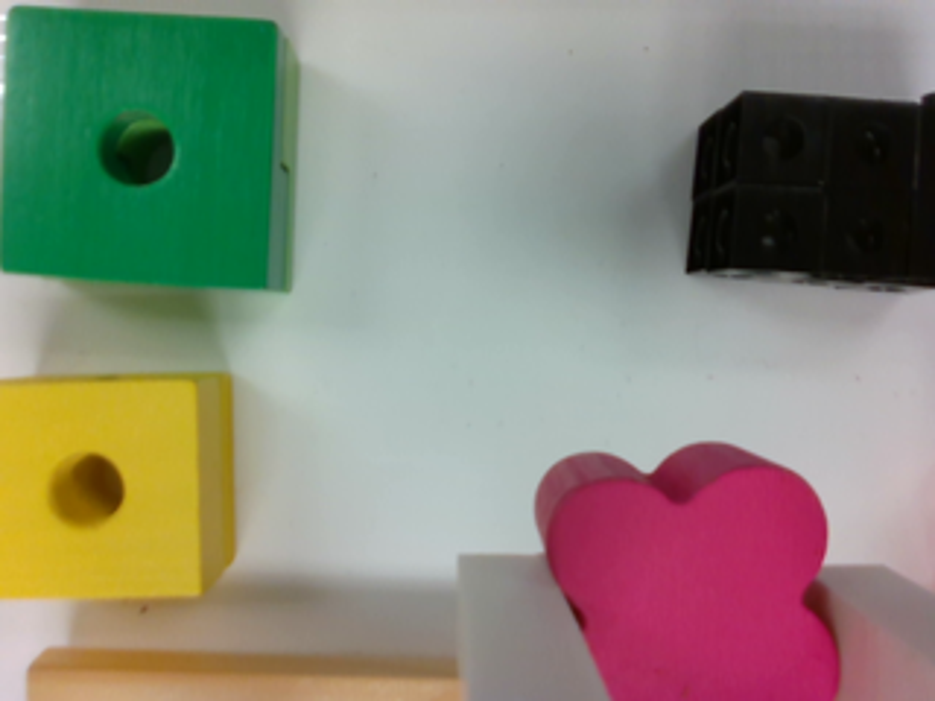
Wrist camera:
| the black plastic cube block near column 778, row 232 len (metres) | 0.027 |
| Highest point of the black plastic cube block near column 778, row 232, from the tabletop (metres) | 0.037 |
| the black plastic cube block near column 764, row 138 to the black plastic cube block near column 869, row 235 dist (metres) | 0.031 |
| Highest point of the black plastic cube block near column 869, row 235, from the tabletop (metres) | 0.037 |
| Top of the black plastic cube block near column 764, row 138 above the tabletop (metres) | 0.038 |
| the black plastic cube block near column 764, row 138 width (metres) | 0.025 |
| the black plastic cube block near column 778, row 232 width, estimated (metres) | 0.018 |
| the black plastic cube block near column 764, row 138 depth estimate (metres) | 0.195 |
